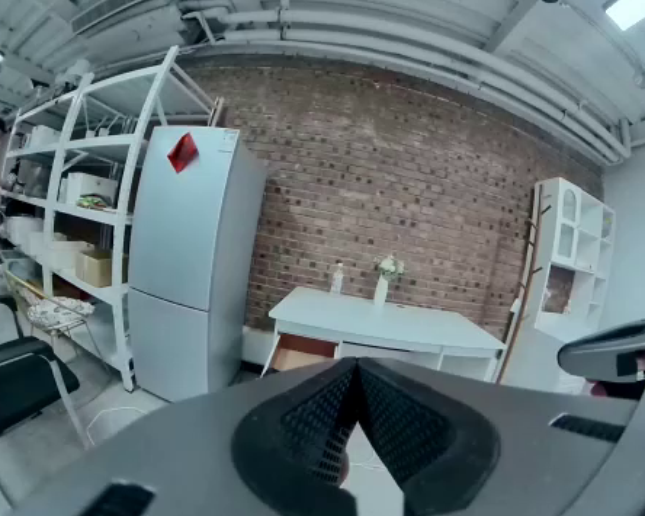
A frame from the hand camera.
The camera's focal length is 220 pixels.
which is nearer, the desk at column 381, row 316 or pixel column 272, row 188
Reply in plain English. Depth-wise, of the desk at column 381, row 316 and pixel column 272, row 188, the nearer is the desk at column 381, row 316.
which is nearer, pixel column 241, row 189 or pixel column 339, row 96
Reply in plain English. Depth-wise, of pixel column 241, row 189 and pixel column 339, row 96, the nearer is pixel column 241, row 189.
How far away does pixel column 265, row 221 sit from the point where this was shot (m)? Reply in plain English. Pixel column 265, row 221 appears at a camera distance of 1.51 meters.
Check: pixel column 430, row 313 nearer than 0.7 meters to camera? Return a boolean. false
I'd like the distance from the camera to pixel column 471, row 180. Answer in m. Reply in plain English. Seen from the camera, pixel column 471, row 180 lies at a depth of 1.37 meters.
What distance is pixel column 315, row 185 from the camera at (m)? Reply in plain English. From where the picture was taken, pixel column 315, row 185 is about 1.47 meters away.
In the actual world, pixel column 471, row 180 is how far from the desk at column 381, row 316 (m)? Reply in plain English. From pixel column 471, row 180 to the desk at column 381, row 316 it is 1.22 meters.
